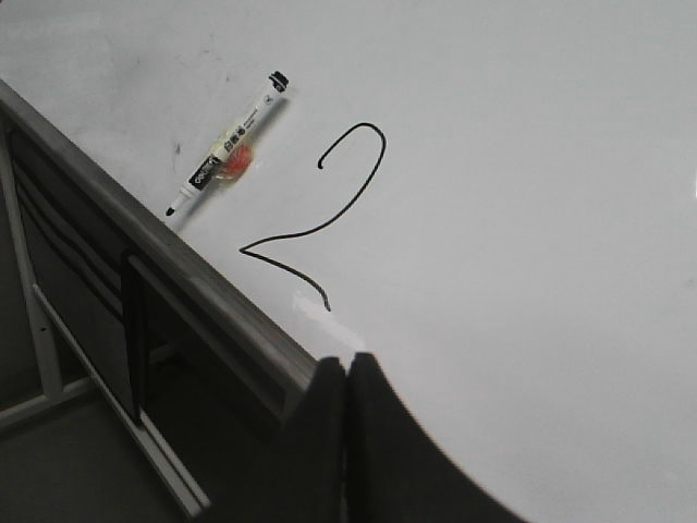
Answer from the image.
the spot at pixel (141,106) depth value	51.3 cm
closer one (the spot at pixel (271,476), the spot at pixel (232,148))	the spot at pixel (271,476)
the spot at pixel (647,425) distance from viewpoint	23.8 cm
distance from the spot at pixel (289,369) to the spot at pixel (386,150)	15.6 cm
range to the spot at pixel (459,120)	34.2 cm
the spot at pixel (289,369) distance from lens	32.3 cm
